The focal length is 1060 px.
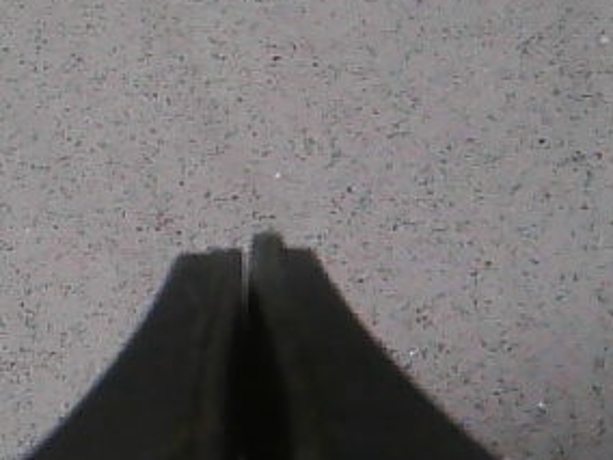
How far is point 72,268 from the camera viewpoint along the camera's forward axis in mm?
515

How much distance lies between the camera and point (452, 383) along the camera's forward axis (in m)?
0.444

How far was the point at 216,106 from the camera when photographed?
0.530m

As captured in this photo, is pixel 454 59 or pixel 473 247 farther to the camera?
pixel 454 59

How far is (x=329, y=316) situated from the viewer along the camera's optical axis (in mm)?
102

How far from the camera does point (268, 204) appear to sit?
0.500 m

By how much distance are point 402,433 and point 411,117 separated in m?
0.423

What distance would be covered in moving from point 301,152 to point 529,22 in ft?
0.409

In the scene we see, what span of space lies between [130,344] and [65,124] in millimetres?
472

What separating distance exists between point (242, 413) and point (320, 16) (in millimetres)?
446

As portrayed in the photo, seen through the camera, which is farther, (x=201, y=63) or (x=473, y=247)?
(x=201, y=63)

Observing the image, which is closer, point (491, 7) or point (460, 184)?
point (460, 184)

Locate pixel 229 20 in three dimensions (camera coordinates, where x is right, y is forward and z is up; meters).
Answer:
(-0.040, 0.550, 0.110)

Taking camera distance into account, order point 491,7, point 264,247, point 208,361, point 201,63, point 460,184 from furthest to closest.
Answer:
1. point 201,63
2. point 491,7
3. point 460,184
4. point 264,247
5. point 208,361

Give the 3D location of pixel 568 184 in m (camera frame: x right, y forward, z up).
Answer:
(0.112, 0.464, 0.020)

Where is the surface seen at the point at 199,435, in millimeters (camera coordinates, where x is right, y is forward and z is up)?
(-8, 82, -15)

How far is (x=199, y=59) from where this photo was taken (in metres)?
0.545

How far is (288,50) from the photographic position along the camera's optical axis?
53.2cm

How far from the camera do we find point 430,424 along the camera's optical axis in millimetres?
83

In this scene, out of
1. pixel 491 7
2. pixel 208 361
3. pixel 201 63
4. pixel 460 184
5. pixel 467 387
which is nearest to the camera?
pixel 208 361

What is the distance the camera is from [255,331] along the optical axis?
0.108 m

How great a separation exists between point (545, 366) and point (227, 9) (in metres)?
0.245

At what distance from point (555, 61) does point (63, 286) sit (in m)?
0.255
